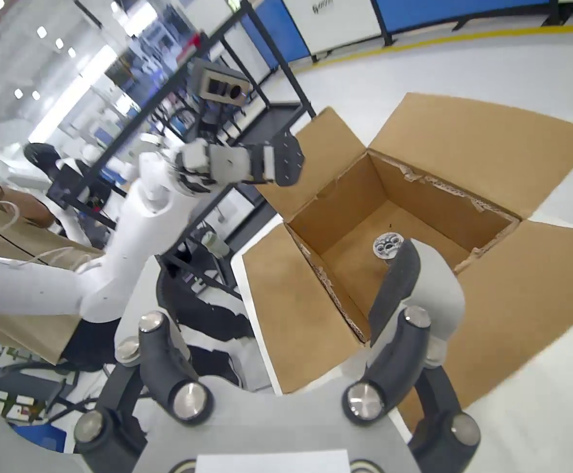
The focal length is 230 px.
nearer of point (x=286, y=120) and point (x=345, y=158) ... point (x=345, y=158)
point (x=439, y=425) compared to point (x=478, y=454), nearer ... point (x=439, y=425)
point (x=504, y=463) camera depth ... 24.7 centimetres
point (x=396, y=203) camera range ... 53.8 centimetres
point (x=168, y=397) distance from lens ... 6.0 centimetres
spatial distance point (x=286, y=120) to point (x=478, y=454) ... 90.9 centimetres
line length point (x=396, y=203) to point (x=168, y=397) ... 57.0 centimetres
